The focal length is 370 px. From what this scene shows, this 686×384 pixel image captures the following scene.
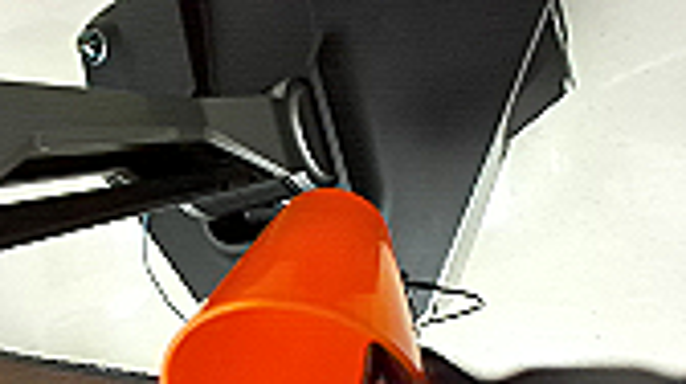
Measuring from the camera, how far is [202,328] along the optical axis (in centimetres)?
12.5

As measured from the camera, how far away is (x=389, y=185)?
0.394 metres

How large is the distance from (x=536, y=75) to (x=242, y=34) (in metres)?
0.372

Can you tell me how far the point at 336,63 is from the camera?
0.407 metres

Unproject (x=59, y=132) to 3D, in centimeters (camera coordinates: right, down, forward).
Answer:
(-13.8, -2.9, 18.0)

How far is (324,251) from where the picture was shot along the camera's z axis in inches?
5.58

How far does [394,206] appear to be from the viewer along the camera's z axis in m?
0.394

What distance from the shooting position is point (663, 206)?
57.3 centimetres

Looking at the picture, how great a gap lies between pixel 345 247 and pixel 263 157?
19.4 cm

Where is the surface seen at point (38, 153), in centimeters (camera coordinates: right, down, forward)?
(-14.3, -1.8, 17.3)

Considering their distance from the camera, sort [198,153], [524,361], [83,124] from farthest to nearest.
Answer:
[524,361]
[198,153]
[83,124]

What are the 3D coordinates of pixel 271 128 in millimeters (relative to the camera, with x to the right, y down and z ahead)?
(-64, -58, 336)

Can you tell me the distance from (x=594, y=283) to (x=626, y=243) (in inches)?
3.36

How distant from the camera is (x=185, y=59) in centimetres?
50.4

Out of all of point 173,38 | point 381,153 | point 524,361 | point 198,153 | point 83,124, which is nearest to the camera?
point 83,124

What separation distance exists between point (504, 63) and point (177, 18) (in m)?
0.429

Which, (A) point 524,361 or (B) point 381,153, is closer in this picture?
(B) point 381,153

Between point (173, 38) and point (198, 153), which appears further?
point (173, 38)

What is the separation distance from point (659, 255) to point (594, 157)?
0.614 ft

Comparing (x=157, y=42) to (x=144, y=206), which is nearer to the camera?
(x=144, y=206)

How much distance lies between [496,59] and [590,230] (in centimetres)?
42.4

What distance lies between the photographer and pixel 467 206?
36.9 centimetres

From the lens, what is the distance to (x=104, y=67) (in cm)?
57.3
